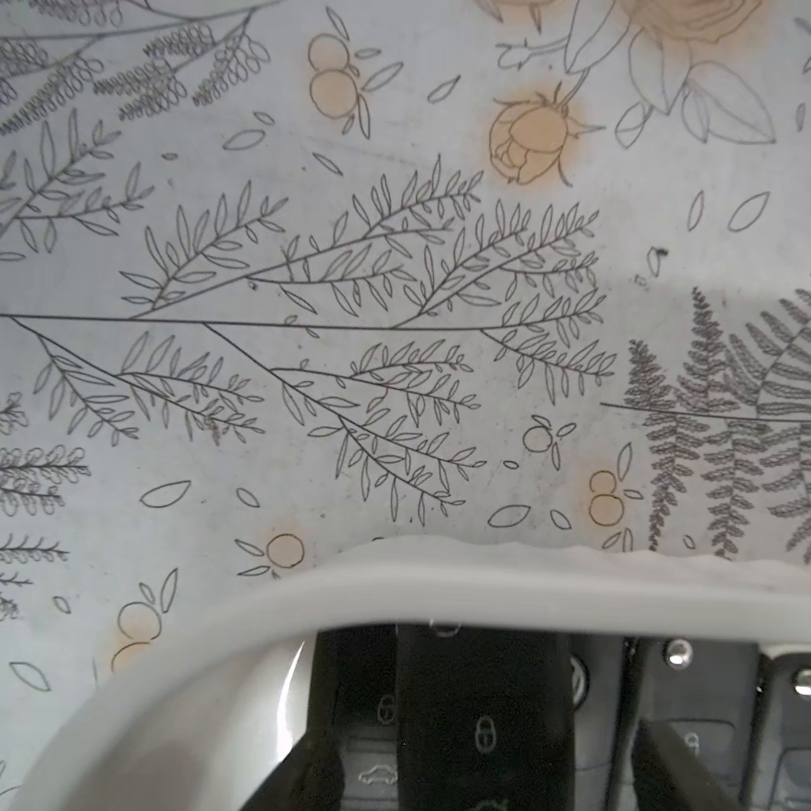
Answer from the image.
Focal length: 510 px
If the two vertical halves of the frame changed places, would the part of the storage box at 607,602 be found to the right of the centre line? no
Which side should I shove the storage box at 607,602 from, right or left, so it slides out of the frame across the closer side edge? left
